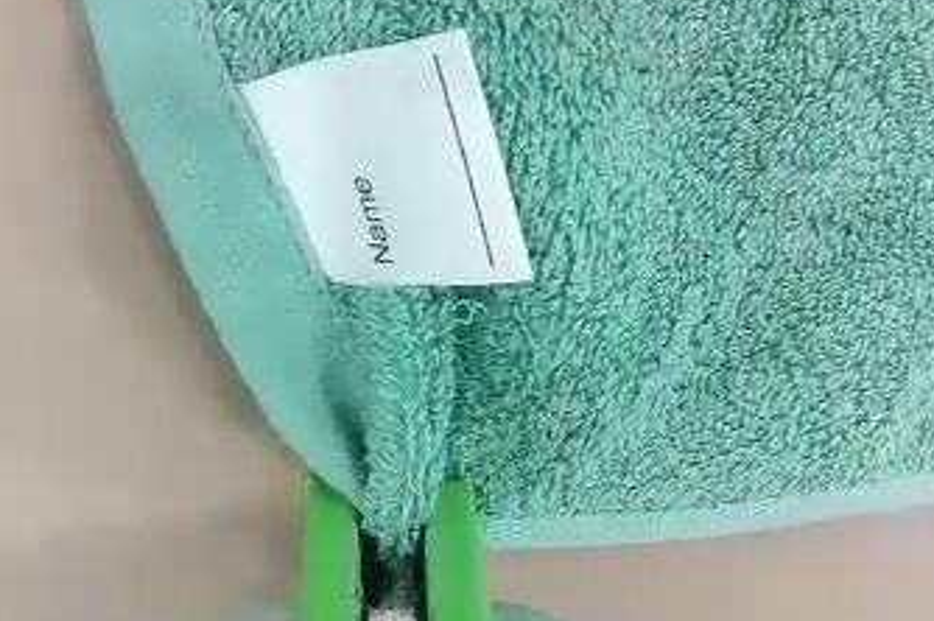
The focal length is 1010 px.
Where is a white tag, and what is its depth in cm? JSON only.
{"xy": [381, 132], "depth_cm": 13.0}
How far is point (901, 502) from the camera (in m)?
0.164
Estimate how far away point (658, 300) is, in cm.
14.2
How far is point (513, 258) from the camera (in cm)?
13.4
